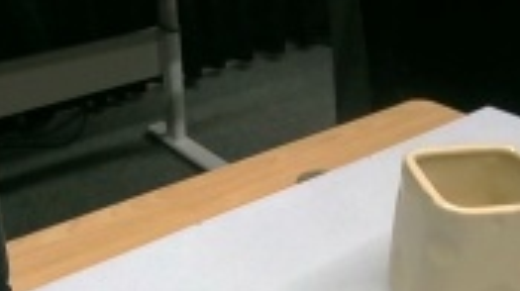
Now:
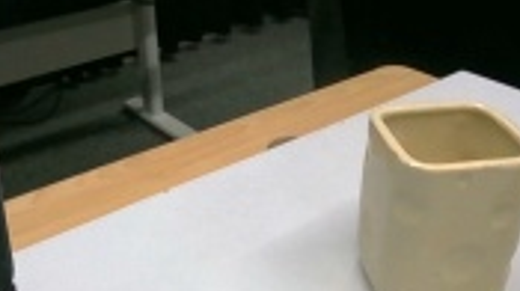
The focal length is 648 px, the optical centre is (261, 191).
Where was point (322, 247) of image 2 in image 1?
[352, 283]
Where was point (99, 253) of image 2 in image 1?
[134, 284]
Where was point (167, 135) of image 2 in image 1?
[191, 161]
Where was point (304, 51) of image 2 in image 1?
[327, 79]
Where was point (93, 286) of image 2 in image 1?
out of view
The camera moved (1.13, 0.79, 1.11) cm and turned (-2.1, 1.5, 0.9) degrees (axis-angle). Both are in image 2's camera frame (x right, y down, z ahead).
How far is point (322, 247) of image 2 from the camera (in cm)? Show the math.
Same point in image 1: (352, 283)
Lens distortion: small
Corrected for the turn = (352, 283) rotated by (2.1, -1.5, -0.9) degrees = (336, 257)
Parallax in x = 336 - 322 = 14 px
Pixels from centre = 336 - 261 = 75 px
Depth = (focal length * move right - pixels from centre * move ahead) / parallax = (648 * 1.13 - 75 * 1.11) / 14 = (732.24 - 83.25) / 14 = 648.99 / 14 = 46.4 cm
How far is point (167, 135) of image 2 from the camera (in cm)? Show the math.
Same point in image 1: (191, 161)
Lens distortion: small
Corrected for the turn = (191, 161) rotated by (2.1, -1.5, -0.9) degrees = (173, 138)
Parallax in x = 173 - 167 = 6 px, too small to triangulate
Depth ~ 200.6 cm
